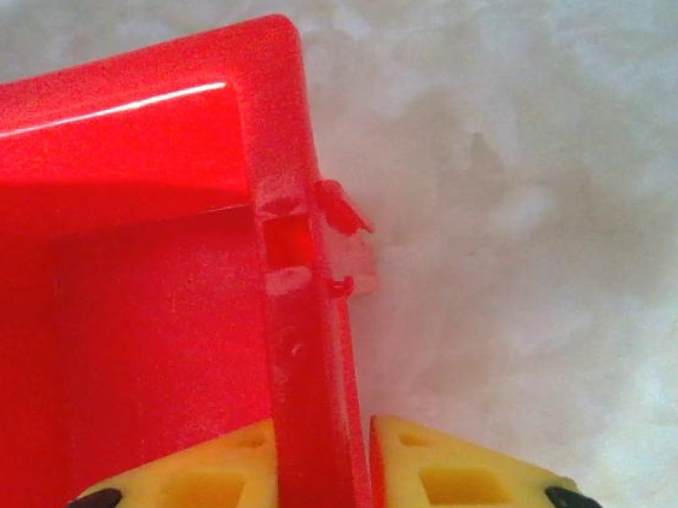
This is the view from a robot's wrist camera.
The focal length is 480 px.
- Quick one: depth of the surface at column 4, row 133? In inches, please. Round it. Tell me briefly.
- The distance between the lens and the surface at column 4, row 133 is 3 in.
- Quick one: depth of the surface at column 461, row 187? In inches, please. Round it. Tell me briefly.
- The distance between the lens and the surface at column 461, row 187 is 6 in.
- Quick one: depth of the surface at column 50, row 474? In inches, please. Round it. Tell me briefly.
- The distance between the lens and the surface at column 50, row 474 is 6 in.
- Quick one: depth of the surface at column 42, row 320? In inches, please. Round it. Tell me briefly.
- The distance between the lens and the surface at column 42, row 320 is 6 in.
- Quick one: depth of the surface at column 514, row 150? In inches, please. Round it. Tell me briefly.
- The distance between the lens and the surface at column 514, row 150 is 6 in.
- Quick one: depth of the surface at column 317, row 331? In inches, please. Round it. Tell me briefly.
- The distance between the lens and the surface at column 317, row 331 is 3 in.
